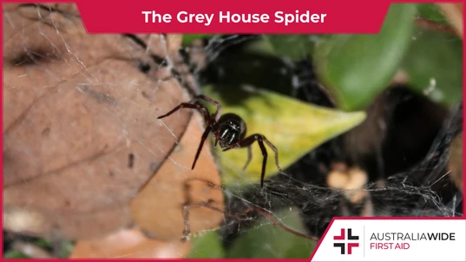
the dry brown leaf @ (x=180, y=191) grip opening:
15 mm
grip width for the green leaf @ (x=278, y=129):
16 mm
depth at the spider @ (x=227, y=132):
147 mm
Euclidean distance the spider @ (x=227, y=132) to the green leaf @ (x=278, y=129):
12 mm
